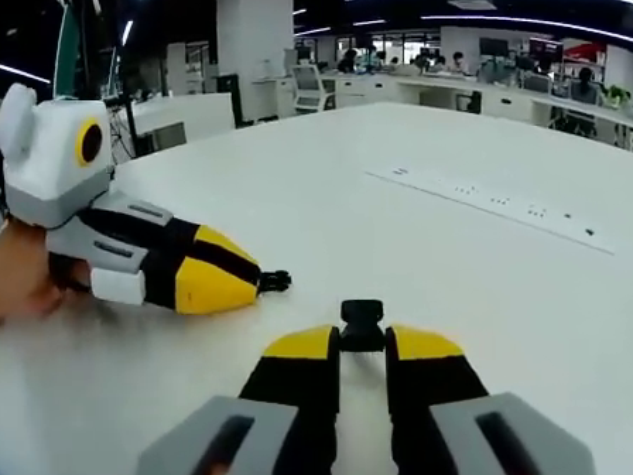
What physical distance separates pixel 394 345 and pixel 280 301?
10.6 cm

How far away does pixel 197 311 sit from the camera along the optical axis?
0.169m

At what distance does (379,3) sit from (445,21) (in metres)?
1.296

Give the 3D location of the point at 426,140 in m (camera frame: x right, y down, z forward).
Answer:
(0.189, -0.169, 0.481)

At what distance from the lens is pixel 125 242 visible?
170mm

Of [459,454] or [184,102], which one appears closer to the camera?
[459,454]

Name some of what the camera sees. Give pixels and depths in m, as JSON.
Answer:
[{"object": "long white power strip", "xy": [493, 200], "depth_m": 0.277}]

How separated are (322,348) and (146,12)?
638.2 cm

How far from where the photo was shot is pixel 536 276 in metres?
0.176

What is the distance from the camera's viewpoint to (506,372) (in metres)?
0.122

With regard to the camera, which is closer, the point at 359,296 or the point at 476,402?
the point at 476,402

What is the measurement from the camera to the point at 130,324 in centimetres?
17.6

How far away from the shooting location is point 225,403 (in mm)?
68

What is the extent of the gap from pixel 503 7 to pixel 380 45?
8.048ft

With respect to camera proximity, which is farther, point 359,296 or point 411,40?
point 411,40

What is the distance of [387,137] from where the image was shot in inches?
20.01

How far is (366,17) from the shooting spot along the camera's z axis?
452.7 cm

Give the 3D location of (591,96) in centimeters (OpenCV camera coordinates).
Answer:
(303.6, -152.3, 201.8)
